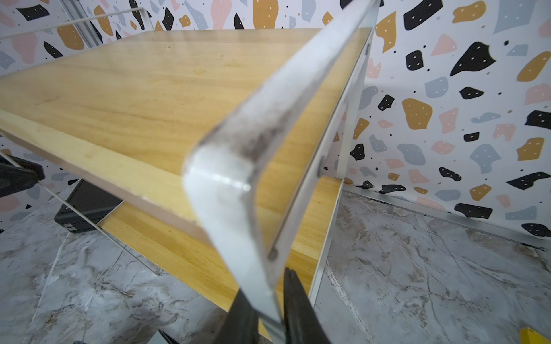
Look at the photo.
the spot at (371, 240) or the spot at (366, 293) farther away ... The spot at (371, 240).
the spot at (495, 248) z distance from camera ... 350 mm.
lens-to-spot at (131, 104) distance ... 113 mm.
